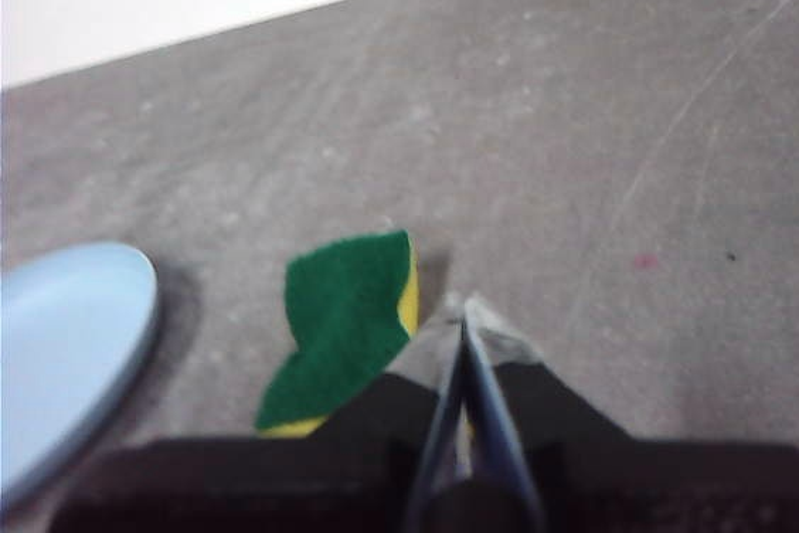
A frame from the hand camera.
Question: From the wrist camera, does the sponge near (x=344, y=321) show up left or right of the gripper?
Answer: left

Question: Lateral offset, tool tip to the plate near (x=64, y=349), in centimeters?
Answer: left: 23.5

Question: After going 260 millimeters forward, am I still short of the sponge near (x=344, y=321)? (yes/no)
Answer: No

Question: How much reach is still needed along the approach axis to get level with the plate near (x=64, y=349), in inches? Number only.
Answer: 8.0

